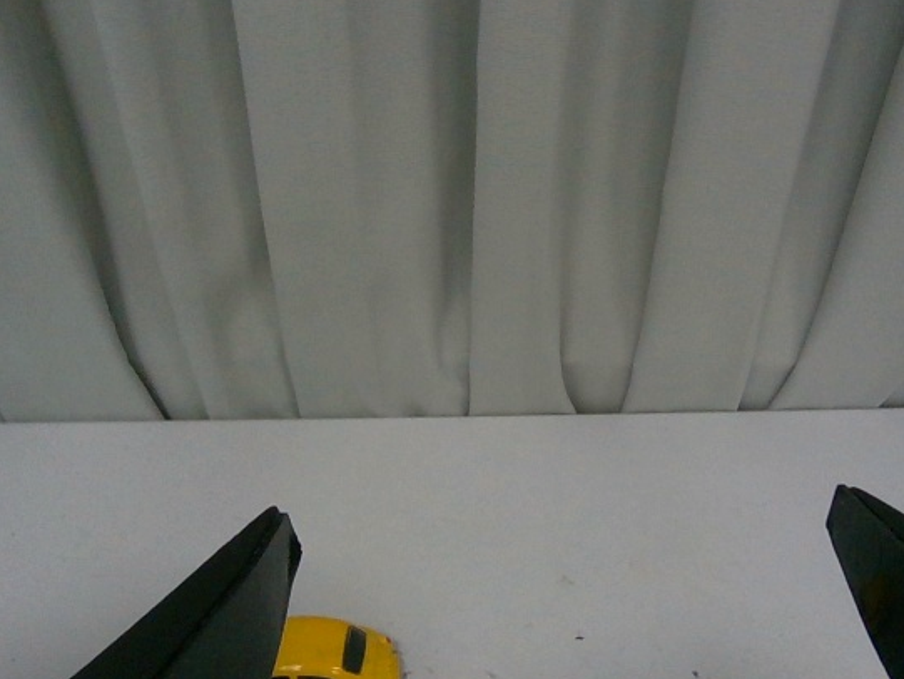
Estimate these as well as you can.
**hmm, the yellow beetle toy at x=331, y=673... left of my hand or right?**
Left.

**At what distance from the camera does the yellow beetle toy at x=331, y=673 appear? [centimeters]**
32.4 centimeters.

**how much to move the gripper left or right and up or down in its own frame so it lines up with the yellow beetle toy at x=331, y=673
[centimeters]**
Left: 8.0 centimeters, then down: 22.4 centimeters.

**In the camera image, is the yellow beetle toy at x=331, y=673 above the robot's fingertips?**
No.

